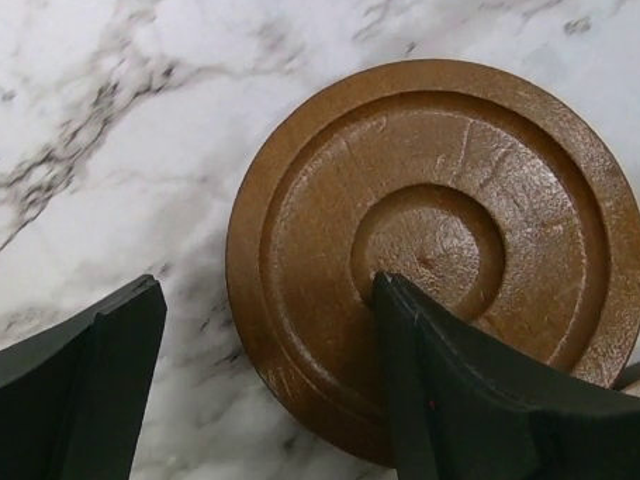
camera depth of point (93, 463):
9.6 centimetres.
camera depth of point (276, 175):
15.1 centimetres.
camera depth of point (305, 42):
16.6 centimetres.
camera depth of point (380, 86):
15.0 centimetres.
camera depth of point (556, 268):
14.5 centimetres.
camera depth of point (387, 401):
13.3 centimetres.
